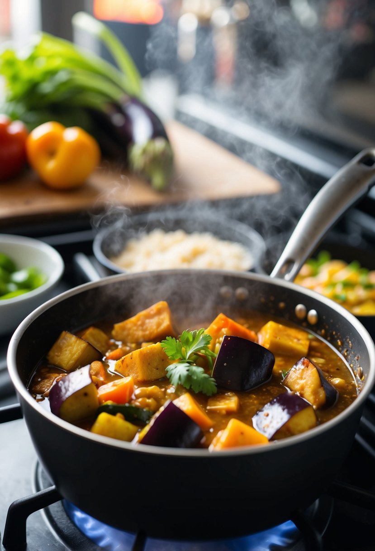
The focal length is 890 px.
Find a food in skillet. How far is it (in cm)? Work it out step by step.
Position in the image: (193, 380)
Edges: (32, 378), (356, 387)
Span in pixels = √((356 - 32)² + (387 - 378)²) = 324 px
Real span ≈ 21.3 cm
Depth = focal length × real span / span in pixels = 890 × 21.3 / 324 = 58.5 cm
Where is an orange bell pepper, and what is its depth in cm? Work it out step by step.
Position in the image: (62, 155)
Edges: (26, 140), (94, 167)
Span in pixels = √((94 - 26)² + (167 - 140)²) = 73 px
Real span ≈ 8.1 cm
Depth = focal length × real span / span in pixels = 890 × 8.1 / 73 = 98.8 cm
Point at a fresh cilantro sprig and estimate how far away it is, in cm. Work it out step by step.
Position in the image: (188, 360)
Edges: (182, 331), (199, 392)
Span in pixels = √((199 - 182)² + (392 - 331)²) = 63 px
Real span ≈ 4.1 cm
Depth = focal length × real span / span in pixels = 890 × 4.1 / 63 = 57.9 cm
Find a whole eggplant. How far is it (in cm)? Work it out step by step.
Position in the image: (135, 139)
Edges: (105, 105), (170, 179)
Span in pixels = √((170 - 105)² + (179 - 105)²) = 98 px
Real span ≈ 11.8 cm
Depth = focal length × real span / span in pixels = 890 × 11.8 / 98 = 107.2 cm
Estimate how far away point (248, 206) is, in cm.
101.1
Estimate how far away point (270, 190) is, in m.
1.009
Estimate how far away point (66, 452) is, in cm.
51.1
